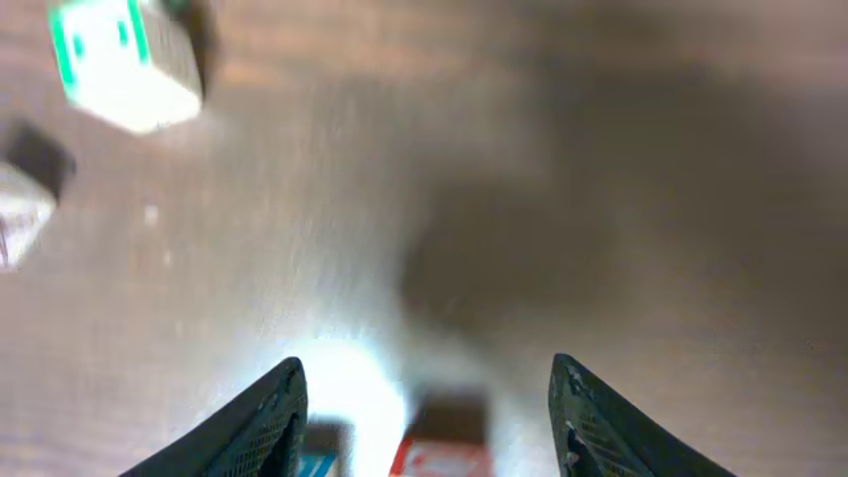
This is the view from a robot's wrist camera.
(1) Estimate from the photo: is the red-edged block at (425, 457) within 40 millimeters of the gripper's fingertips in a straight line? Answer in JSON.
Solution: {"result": false}
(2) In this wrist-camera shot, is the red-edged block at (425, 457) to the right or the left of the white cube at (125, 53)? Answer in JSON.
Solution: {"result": "right"}
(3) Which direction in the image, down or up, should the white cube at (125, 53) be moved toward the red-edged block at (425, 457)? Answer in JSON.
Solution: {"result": "down"}
